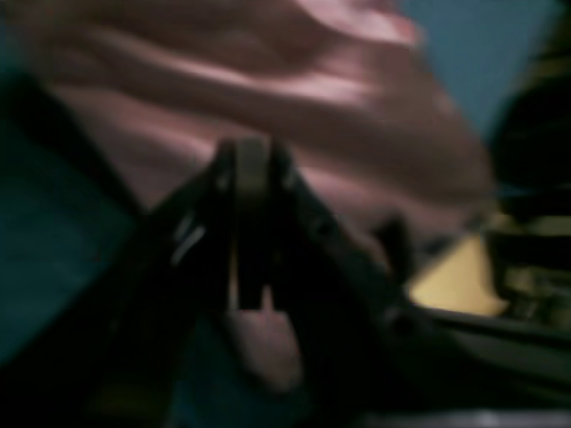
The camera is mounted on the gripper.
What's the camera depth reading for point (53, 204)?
Roughly 6.4 inches
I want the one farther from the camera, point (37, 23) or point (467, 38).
Point (467, 38)
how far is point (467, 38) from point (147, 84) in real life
Roughly 11.2 inches
